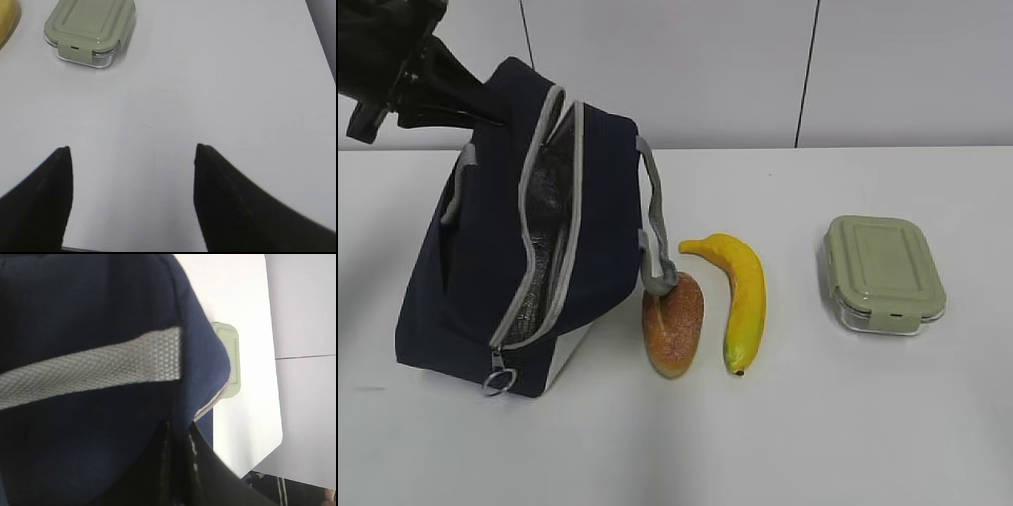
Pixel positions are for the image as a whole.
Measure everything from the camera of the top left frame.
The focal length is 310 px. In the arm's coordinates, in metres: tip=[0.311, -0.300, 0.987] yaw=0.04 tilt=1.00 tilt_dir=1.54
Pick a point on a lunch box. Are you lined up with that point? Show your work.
Lunch box: pixel (90, 21)
Going straight down, the gripper lands at: (106, 251)
Offset right in the picture: about -0.032 m
Offset up in the picture: about 0.279 m
Picture right, in the arm's axes = (cos(yaw), sin(yaw)) = (cos(0.04), sin(0.04)) = (0.999, 0.040)
Picture up, in the arm's axes = (-sin(yaw), cos(yaw)) = (-0.040, 0.999)
Move = offset right * picture right + offset up * picture up = -0.032 * (0.999, 0.040) + 0.279 * (-0.040, 0.999) = (-0.043, 0.277) m
Target = tip + move = (0.311, -0.300) + (-0.043, 0.277) = (0.268, -0.023) m
Length of the move = sqrt((-0.043)^2 + 0.277^2) = 0.280 m
Lined up (within 0.02 m)? 0.280 >= 0.02, so no
